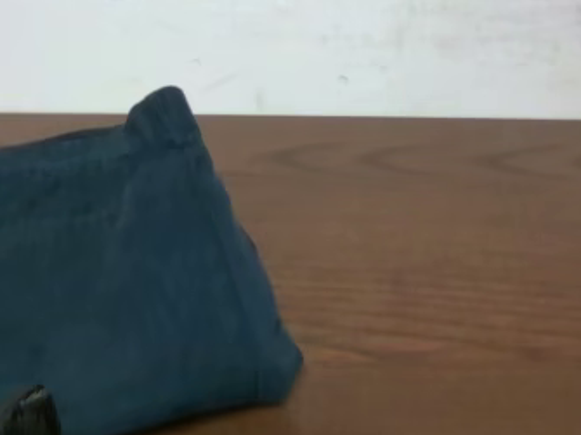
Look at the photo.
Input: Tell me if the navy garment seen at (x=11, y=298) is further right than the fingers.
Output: No.
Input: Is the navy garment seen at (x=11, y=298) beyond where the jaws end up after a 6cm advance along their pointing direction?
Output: Yes.
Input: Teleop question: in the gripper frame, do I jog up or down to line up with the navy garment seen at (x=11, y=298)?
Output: Down.
